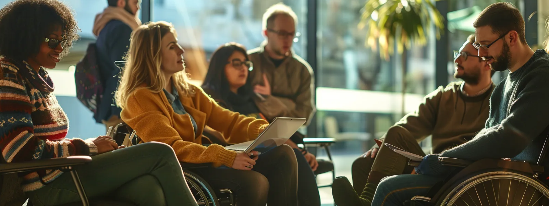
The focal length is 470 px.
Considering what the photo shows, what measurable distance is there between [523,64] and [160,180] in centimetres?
150

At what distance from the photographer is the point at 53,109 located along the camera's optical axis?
177 cm

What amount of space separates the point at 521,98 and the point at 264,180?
43.2 inches

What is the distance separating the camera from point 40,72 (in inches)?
71.4

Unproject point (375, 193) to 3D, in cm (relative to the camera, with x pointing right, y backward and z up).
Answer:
(41, -194, -37)

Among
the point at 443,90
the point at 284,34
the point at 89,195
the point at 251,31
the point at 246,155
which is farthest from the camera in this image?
the point at 251,31

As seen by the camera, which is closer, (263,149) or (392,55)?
(263,149)

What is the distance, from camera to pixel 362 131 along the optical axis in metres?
5.64

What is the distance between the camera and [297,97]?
3.59 m

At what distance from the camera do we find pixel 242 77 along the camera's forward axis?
3.12 m

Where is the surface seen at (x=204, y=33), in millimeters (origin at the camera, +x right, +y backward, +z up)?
(-671, -4509, 666)

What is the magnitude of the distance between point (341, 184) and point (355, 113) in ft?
11.9

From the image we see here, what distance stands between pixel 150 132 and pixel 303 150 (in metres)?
1.08

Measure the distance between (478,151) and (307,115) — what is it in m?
1.85

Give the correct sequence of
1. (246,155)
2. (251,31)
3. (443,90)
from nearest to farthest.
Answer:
1. (246,155)
2. (443,90)
3. (251,31)

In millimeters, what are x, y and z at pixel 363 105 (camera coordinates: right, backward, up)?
(1044, -5588, -28)

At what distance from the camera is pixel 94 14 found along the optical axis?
12.4 feet

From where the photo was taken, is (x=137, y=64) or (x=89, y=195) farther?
(x=137, y=64)

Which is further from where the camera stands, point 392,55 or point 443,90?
point 392,55

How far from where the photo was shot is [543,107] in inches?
67.5

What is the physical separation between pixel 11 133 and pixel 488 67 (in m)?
2.32

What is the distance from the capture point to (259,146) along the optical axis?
2.19 metres

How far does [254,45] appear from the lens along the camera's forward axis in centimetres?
484
